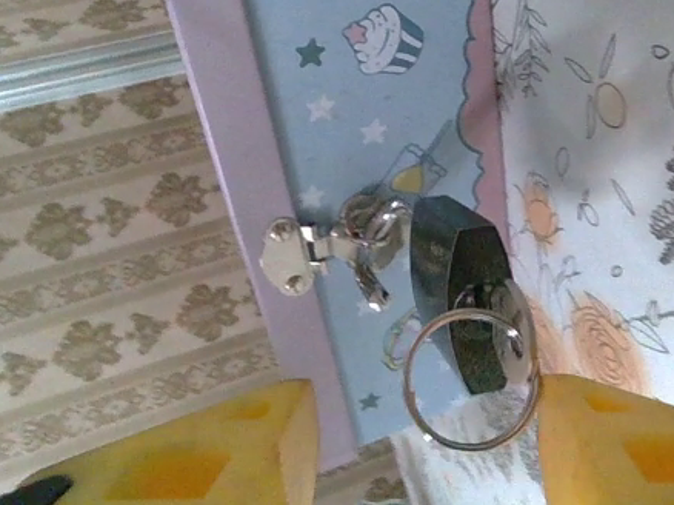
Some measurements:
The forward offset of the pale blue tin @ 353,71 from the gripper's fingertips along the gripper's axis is 70 mm.
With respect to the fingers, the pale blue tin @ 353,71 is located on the left.
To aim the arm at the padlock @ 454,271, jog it 6 mm to the right and 6 mm up.
